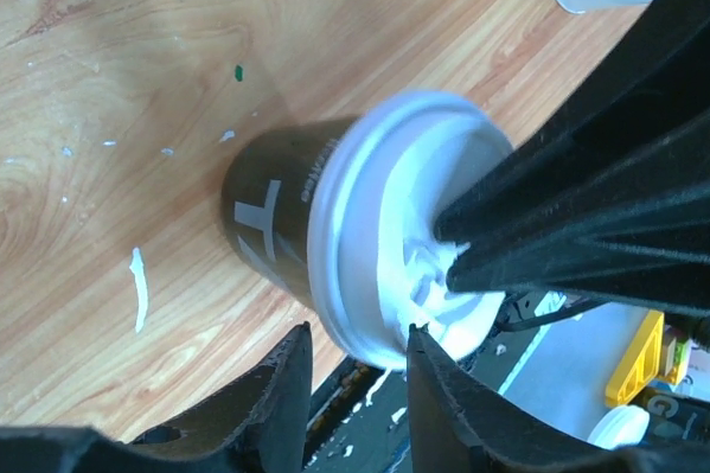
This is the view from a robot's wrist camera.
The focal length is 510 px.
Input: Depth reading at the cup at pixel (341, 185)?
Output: about 13.6 cm
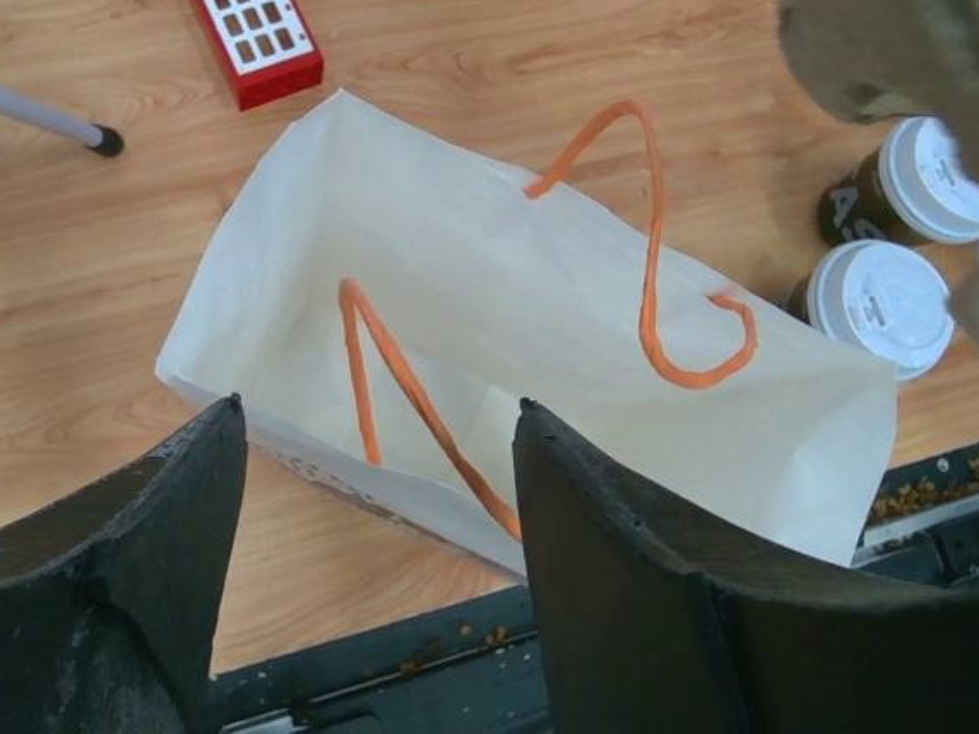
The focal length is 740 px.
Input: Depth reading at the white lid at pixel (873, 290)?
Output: about 44.2 cm
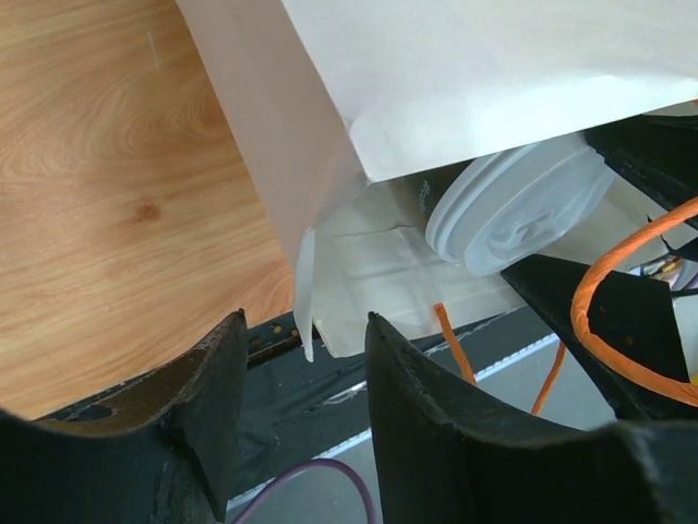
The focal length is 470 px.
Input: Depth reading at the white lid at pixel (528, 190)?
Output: about 16.6 cm
